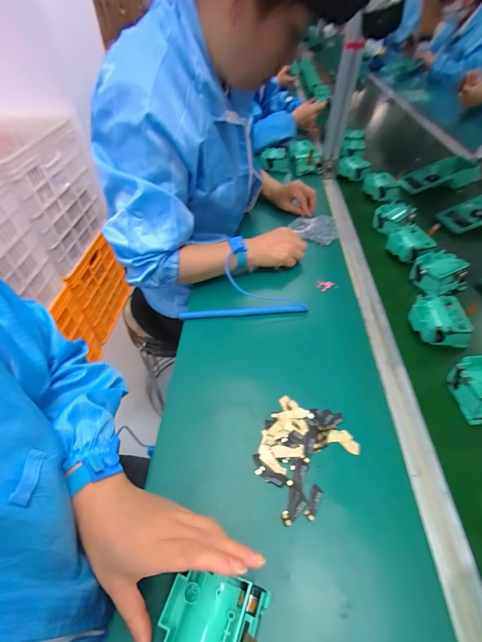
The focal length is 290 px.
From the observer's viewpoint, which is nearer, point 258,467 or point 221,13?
point 258,467

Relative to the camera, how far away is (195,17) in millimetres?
447

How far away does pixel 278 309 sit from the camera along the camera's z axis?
511 mm

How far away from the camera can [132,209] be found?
1.463ft

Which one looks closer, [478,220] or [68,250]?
[478,220]

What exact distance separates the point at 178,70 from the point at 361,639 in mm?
686

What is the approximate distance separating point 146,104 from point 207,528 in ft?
1.678

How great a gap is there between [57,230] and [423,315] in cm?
117.5

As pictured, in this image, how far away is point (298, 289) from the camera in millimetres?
567

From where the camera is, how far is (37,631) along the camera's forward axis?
157 mm

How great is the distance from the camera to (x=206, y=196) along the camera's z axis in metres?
0.541

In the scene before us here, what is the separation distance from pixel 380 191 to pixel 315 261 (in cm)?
34.7

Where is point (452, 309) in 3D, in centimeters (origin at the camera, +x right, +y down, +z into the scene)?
(33.0, -1.0, 48.0)

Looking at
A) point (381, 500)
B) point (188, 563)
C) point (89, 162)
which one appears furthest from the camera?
point (89, 162)

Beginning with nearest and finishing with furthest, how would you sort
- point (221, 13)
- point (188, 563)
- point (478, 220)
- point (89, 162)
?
point (188, 563), point (221, 13), point (478, 220), point (89, 162)

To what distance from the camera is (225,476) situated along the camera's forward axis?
0.314 m

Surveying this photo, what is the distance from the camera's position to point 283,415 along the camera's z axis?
1.201 feet

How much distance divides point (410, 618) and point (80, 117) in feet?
5.326

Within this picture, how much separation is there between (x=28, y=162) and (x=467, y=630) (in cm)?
137.0

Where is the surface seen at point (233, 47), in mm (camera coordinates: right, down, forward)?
(-14, -409, 503)

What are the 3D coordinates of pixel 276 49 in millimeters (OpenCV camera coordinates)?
(49, -389, 485)

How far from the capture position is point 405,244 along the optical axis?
61.2 centimetres

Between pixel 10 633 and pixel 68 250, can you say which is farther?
pixel 68 250
